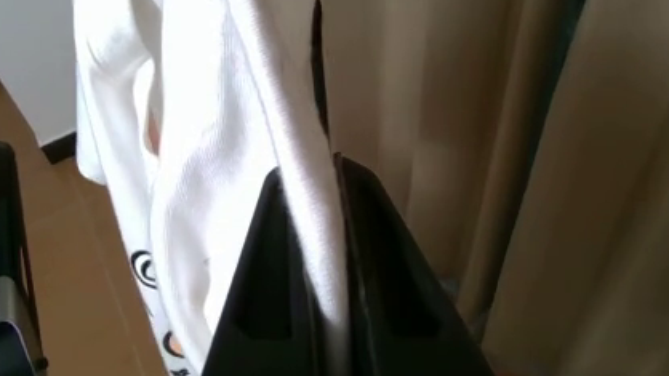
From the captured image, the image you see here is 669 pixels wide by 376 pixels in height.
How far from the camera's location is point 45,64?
1541 mm

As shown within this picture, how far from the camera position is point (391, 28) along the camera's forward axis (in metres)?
0.982

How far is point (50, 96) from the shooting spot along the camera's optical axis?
1606mm

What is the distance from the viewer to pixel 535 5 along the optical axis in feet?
2.242

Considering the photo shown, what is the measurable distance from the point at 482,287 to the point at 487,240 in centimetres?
17.7

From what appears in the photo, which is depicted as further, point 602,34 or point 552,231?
point 552,231

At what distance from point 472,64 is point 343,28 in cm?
30.7

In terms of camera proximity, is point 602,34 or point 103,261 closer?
point 602,34

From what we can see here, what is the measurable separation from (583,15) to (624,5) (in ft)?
0.138

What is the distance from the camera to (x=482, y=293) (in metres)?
1.221

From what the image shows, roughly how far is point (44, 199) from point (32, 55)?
457mm

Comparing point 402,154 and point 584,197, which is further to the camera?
point 402,154

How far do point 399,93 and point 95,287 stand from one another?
3.141 feet

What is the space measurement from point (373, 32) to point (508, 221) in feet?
1.461

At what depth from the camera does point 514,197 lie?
97.0cm

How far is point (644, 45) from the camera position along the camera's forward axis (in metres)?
0.631

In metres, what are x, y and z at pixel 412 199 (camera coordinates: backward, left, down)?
(-1.161, -0.166, 0.024)

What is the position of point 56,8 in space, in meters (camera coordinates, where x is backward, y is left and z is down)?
(-1.458, 0.828, -0.536)

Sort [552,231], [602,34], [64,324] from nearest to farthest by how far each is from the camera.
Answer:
[602,34] → [552,231] → [64,324]

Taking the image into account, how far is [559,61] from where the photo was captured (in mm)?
743

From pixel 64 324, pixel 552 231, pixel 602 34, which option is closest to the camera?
pixel 602 34

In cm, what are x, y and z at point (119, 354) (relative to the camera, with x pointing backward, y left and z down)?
(-122.6, 53.5, 41.4)

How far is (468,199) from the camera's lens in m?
1.100
